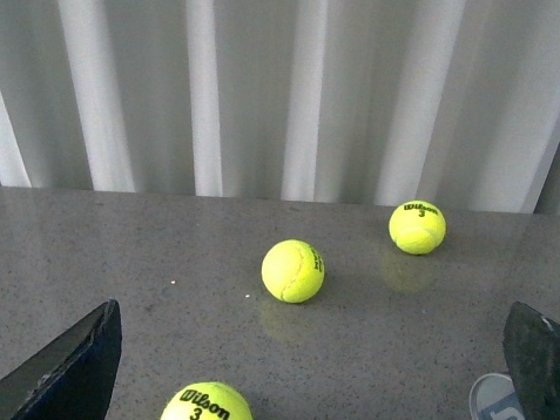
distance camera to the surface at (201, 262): 57 cm.
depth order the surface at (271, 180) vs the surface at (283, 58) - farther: The surface at (271, 180).
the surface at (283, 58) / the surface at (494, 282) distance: 39 cm.
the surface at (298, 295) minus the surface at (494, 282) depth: -9 cm.
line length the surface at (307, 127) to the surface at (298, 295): 26 cm.
